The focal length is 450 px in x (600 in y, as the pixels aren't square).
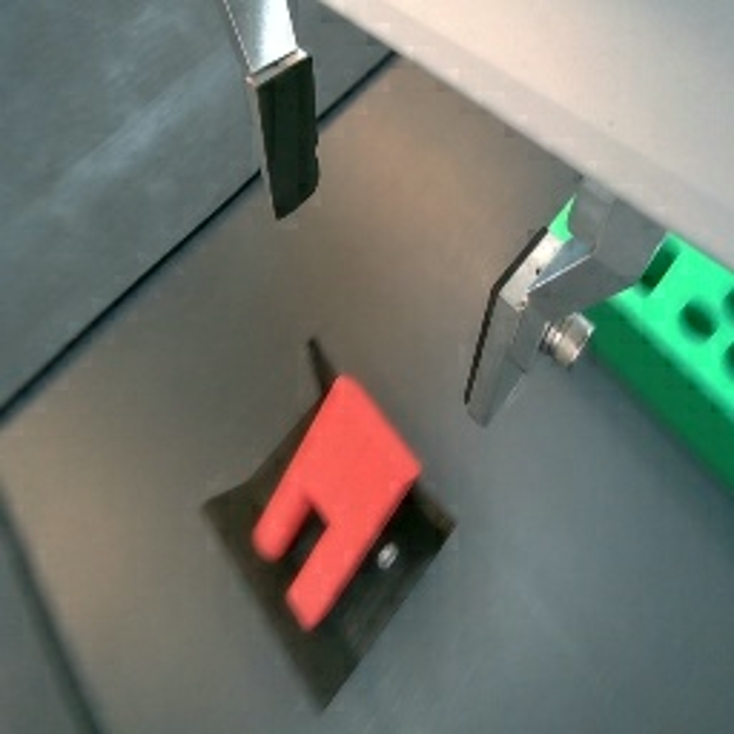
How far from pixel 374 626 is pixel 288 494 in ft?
0.283

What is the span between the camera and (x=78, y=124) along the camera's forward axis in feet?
1.138

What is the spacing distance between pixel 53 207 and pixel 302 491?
265 millimetres

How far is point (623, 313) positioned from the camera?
30.5cm

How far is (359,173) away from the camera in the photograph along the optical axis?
41.2 centimetres

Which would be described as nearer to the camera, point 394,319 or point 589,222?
point 589,222

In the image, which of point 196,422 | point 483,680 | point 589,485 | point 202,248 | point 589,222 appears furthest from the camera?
point 202,248

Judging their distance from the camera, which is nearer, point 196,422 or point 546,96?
point 546,96

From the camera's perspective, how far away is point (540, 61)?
0.067 metres

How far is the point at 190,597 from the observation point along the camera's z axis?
30.5cm

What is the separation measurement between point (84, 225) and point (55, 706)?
0.259 meters

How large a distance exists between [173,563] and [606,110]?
1.073ft

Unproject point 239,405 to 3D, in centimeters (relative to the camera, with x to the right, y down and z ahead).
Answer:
(-9.2, 2.2, 34.7)

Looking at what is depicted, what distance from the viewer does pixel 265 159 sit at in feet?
0.490

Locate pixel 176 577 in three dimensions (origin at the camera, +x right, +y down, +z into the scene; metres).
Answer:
(-0.127, 0.110, 0.309)

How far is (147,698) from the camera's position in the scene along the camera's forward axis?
28.7 cm

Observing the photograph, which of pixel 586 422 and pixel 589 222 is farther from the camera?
pixel 586 422

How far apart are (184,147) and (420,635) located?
1.125ft

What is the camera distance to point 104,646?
0.976 ft

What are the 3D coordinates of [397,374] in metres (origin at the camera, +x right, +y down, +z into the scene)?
(0.030, 0.004, 0.349)

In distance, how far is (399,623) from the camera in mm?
294

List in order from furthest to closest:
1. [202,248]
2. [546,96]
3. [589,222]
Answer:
[202,248] → [589,222] → [546,96]

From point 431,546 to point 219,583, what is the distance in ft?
0.481
